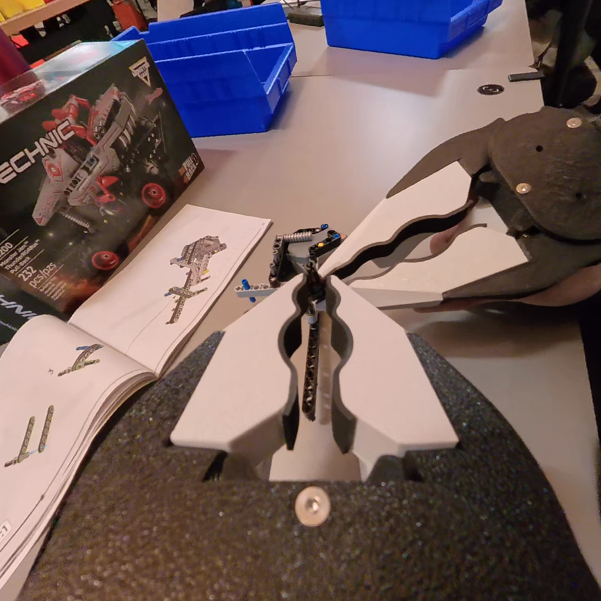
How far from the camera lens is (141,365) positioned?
240 millimetres

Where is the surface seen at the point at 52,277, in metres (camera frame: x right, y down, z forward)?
(-0.226, -0.020, 0.277)

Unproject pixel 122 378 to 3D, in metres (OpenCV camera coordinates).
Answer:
(-0.130, 0.058, 0.219)

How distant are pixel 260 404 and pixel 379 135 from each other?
431 mm

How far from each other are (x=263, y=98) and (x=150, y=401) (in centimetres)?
45.6

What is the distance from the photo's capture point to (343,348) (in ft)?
0.331

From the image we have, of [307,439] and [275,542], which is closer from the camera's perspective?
[275,542]

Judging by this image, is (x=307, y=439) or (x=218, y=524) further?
(x=307, y=439)

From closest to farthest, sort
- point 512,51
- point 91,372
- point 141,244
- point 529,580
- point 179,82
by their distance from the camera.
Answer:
point 529,580 < point 91,372 < point 141,244 < point 179,82 < point 512,51

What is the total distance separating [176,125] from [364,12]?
459 millimetres

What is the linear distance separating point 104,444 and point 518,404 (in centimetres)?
22.4

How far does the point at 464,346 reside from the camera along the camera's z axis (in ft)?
0.688

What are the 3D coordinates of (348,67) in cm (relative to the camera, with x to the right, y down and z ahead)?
(9.4, -44.2, 55.8)

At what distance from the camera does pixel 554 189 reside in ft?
0.424

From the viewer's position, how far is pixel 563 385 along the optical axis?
18.2 cm

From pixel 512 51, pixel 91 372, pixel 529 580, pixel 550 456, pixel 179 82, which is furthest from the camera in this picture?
pixel 512 51

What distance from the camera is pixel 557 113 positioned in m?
0.139

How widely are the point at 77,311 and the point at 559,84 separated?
48.52 inches

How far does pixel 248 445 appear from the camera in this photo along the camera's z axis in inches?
2.56

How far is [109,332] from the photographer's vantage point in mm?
274

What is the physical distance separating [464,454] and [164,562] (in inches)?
2.30

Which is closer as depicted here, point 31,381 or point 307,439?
point 307,439

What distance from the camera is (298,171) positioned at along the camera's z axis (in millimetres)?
381
